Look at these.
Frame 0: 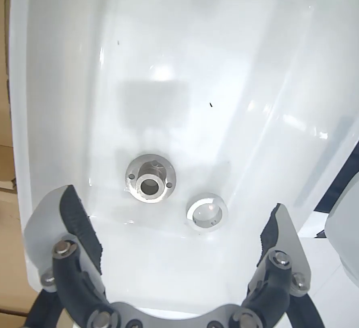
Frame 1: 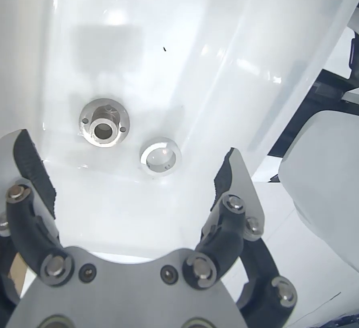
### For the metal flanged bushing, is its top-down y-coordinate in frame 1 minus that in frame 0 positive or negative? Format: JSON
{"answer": "negative"}

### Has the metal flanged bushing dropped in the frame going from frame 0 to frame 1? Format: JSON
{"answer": "no"}

